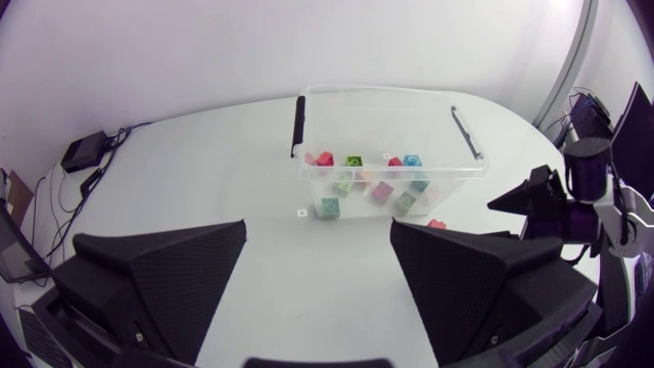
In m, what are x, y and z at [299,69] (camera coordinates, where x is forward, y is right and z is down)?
(0.607, -0.049, -0.273)

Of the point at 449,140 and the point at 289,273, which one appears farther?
the point at 449,140

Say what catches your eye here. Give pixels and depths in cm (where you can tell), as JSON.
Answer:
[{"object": "red brick", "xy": [438, 224]}, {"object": "container", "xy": [380, 93], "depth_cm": 38.8}]

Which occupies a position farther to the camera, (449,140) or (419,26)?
(419,26)

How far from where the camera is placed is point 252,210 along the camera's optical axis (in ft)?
1.419

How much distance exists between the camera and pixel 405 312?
30.5 centimetres

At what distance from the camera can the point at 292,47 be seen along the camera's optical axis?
552 mm

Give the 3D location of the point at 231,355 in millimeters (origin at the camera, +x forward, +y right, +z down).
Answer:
(259, -137, 301)

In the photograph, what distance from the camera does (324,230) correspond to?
40.6 centimetres

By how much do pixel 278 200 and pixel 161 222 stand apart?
0.266 meters

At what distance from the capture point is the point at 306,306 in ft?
1.053

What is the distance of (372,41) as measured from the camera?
22.29 inches

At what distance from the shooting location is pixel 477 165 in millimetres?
295

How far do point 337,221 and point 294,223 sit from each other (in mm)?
79

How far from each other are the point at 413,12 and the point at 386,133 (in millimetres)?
386

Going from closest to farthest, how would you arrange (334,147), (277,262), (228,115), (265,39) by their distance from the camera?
(277,262) → (334,147) → (265,39) → (228,115)

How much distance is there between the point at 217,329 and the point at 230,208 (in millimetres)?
238

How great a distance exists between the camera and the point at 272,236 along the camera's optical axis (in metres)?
0.398
